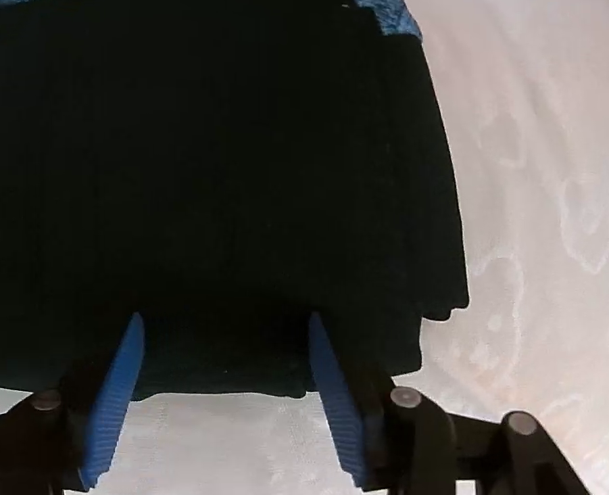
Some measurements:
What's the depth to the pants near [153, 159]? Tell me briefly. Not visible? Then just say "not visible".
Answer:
About 12.3 cm from the camera.
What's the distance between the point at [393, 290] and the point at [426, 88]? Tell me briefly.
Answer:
8.4 cm or so.
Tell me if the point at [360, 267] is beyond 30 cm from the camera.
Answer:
No.
